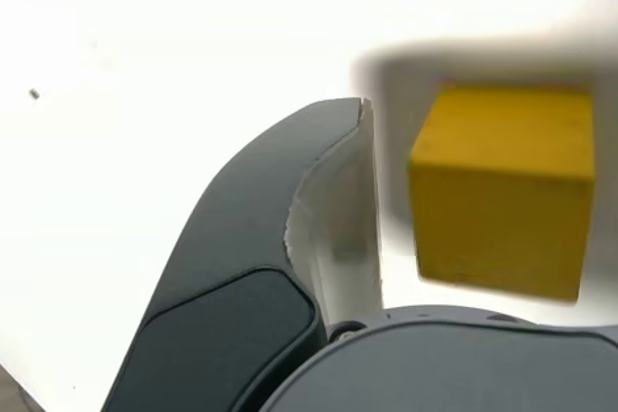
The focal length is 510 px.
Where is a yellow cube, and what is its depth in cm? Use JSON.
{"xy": [500, 164], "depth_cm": 11.7}
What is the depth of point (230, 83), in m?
0.176
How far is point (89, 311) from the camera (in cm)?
31.8
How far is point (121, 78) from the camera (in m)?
0.192
